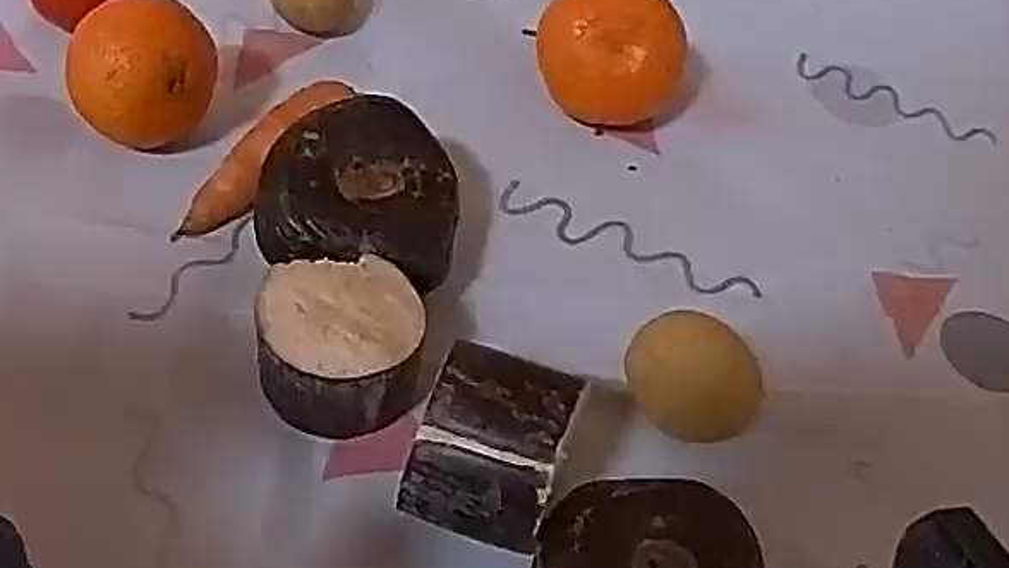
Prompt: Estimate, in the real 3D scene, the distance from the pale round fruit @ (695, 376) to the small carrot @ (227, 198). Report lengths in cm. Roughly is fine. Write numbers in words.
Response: twelve centimetres

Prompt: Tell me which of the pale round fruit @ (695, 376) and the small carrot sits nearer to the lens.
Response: the pale round fruit

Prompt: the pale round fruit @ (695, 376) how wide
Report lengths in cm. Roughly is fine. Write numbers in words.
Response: three centimetres

